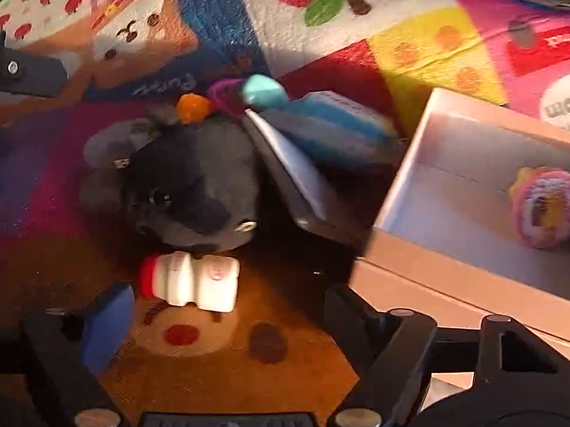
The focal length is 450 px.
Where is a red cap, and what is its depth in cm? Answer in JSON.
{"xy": [147, 271], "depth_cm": 20.4}
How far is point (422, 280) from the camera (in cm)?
15.8
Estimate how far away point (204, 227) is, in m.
0.208
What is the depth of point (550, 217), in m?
0.238
